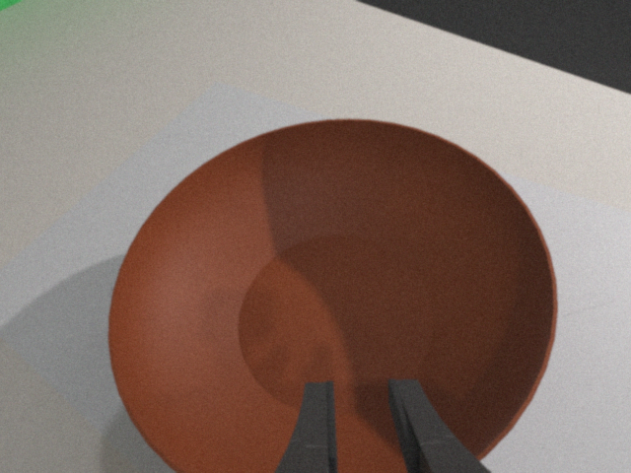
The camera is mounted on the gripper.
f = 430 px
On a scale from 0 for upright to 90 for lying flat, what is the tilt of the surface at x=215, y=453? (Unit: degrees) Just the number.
36

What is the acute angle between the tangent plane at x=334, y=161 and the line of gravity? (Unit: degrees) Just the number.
35

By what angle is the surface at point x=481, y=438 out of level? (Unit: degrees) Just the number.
68

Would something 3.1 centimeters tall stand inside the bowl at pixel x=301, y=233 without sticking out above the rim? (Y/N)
Y

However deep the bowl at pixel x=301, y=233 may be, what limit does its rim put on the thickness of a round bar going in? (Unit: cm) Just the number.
23.0

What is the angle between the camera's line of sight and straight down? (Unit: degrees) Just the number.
37

